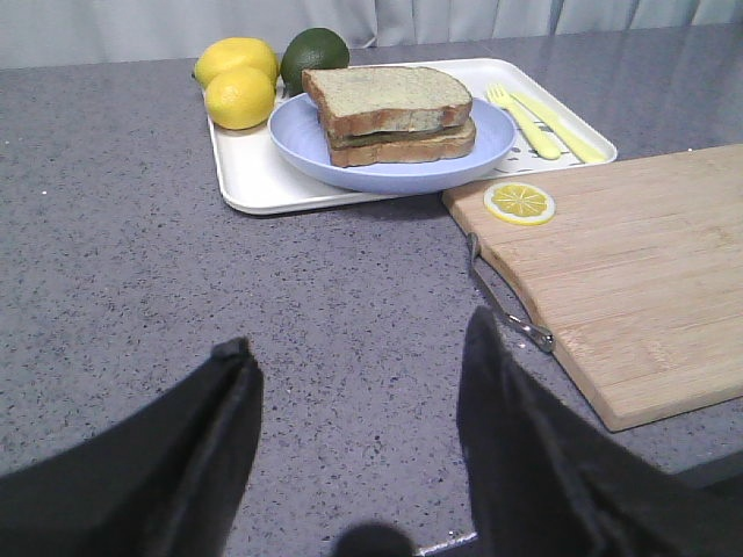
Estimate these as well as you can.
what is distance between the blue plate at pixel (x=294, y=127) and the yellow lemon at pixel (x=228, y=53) 0.111m
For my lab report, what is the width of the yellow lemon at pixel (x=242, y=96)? 0.065m
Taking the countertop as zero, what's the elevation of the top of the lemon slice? 0.021m
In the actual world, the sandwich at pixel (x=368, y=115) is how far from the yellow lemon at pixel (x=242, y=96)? 0.145m
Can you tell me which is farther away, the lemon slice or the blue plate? the blue plate
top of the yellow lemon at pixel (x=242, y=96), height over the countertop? 0.054m
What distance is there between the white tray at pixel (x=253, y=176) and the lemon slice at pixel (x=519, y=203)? 0.231m
